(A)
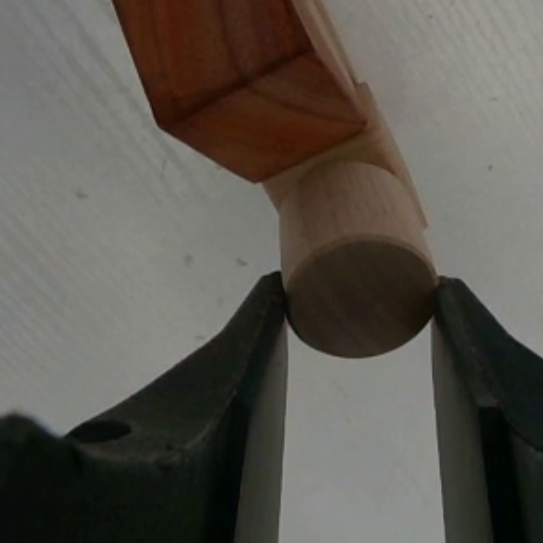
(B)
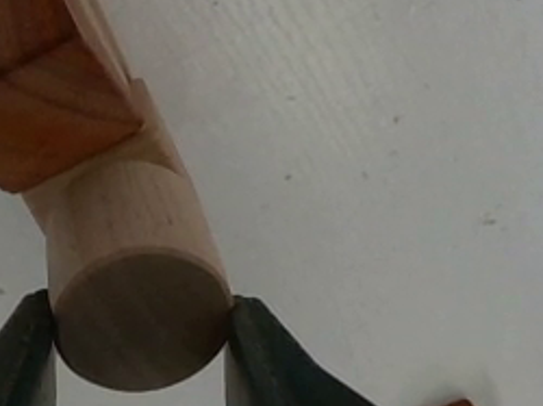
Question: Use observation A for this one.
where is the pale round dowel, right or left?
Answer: right

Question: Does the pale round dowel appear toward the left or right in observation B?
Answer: left

